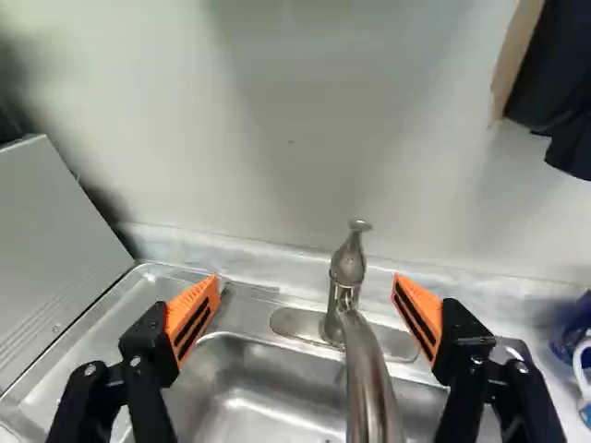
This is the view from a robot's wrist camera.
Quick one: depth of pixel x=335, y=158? That's 298 mm.
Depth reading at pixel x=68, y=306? About 368 mm.
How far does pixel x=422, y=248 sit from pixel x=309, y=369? Estimated: 275 mm.
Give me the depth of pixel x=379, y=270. 377 mm, roughly.
